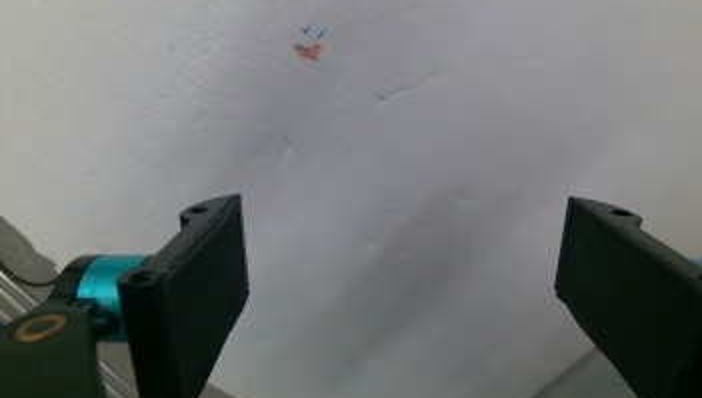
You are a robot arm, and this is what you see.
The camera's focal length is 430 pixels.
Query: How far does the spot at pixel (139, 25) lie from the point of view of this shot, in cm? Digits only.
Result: 14.8
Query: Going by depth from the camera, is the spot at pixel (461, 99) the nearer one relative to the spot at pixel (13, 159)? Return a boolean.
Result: true
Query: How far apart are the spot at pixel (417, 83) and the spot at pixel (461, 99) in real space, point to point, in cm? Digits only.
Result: 1.5
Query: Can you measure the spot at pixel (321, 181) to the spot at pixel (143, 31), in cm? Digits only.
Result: 8.0
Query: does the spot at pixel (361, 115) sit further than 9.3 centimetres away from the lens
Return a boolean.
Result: true
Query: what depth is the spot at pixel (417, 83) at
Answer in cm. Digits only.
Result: 13.8
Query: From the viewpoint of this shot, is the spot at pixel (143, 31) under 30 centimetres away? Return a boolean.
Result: true
